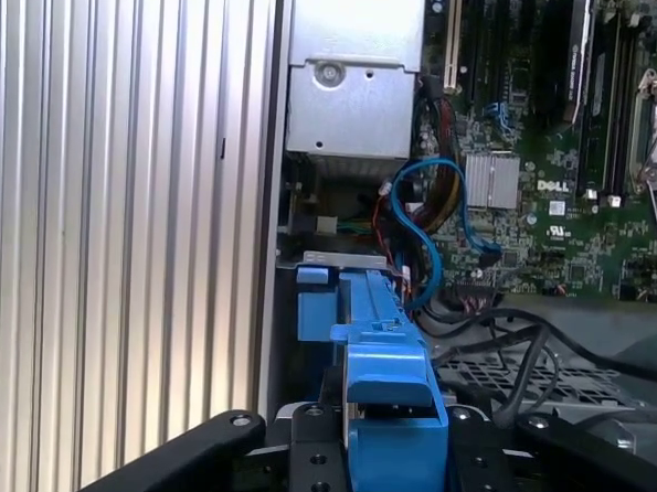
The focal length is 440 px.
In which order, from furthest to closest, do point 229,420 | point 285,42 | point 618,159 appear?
point 618,159, point 285,42, point 229,420

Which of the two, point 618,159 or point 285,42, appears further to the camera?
point 618,159

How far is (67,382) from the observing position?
16.05 inches

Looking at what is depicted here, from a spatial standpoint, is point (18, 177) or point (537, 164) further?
point (18, 177)

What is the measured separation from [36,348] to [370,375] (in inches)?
16.54

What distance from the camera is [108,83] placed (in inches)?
15.38

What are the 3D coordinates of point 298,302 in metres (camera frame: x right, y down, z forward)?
(-0.016, 0.031, 0.235)

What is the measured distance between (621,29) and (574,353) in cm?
26.5

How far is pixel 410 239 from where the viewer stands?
294mm

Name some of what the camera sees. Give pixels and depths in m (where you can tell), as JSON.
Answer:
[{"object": "motherboard", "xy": [559, 256], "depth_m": 0.358}, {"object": "blue cable", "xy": [398, 194]}, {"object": "blue carrier", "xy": [388, 410], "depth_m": 0.106}]

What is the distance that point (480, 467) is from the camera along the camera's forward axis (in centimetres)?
9.0

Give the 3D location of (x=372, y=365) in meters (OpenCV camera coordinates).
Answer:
(0.011, 0.030, 0.109)

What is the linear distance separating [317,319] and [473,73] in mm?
248

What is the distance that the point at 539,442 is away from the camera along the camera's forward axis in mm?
101

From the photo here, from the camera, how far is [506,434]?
110 mm

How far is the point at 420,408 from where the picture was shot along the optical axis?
107mm

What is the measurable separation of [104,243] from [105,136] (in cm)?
9.6

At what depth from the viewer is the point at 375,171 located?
272mm
